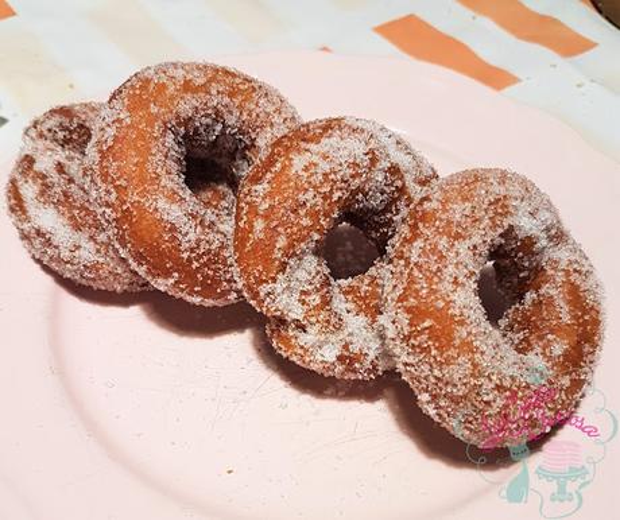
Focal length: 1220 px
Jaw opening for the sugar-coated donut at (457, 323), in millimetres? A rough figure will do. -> 80 mm
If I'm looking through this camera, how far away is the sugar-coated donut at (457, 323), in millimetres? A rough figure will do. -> 343 mm
